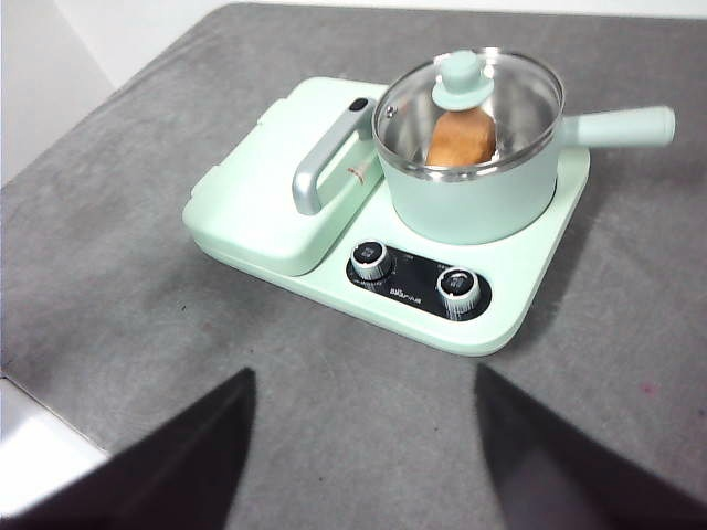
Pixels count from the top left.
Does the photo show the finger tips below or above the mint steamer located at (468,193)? below
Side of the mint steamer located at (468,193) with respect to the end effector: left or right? right
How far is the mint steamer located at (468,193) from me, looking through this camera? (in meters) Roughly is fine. 0.39 metres
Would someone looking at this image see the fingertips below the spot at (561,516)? no
